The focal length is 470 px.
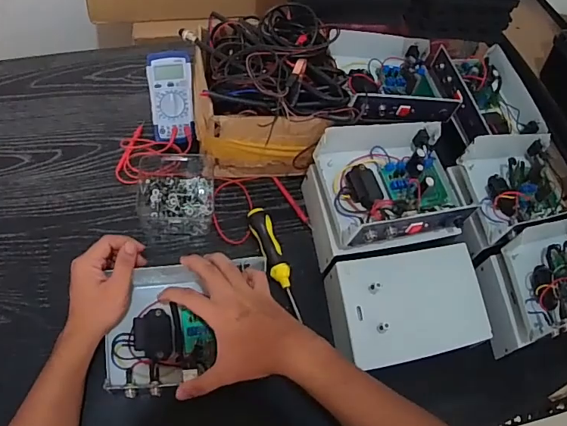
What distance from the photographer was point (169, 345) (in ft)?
1.755

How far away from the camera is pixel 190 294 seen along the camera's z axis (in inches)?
19.33

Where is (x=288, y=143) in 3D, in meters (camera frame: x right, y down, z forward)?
(0.007, -0.093, 0.629)

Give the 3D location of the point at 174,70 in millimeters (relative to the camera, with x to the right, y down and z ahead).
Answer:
(-159, -212, 652)

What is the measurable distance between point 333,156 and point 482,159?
9.66 inches

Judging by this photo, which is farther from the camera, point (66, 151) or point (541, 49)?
point (541, 49)

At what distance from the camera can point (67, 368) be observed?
0.452 m

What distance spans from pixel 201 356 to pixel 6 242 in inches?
12.20

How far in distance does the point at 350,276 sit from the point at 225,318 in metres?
0.173

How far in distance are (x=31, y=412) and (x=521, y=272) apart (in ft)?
2.086

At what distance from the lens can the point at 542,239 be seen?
0.628 metres

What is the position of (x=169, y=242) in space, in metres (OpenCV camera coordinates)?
(-0.152, 0.042, 0.615)

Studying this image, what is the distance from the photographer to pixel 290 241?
644mm

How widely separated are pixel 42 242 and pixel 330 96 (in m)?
0.433

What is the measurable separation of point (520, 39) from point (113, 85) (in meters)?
0.871

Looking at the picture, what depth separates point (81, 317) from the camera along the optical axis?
1.574 feet

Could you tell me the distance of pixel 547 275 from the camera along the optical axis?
0.581 metres

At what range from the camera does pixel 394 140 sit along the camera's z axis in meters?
0.657

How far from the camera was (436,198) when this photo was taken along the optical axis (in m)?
0.636
